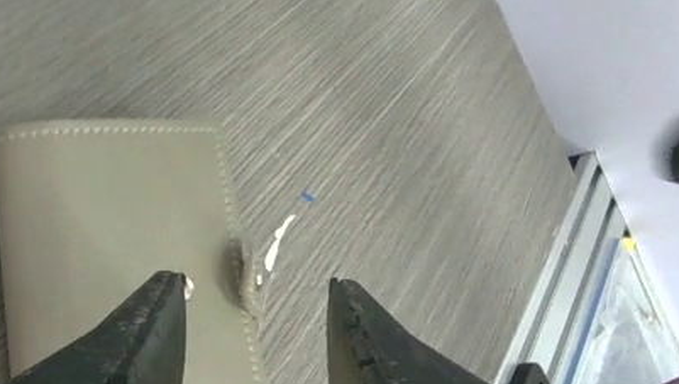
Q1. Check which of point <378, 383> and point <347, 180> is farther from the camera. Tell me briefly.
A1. That would be point <347, 180>.

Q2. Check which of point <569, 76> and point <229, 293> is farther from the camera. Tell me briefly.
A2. That would be point <569, 76>.

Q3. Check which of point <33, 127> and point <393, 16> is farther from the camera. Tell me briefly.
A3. That would be point <393, 16>.

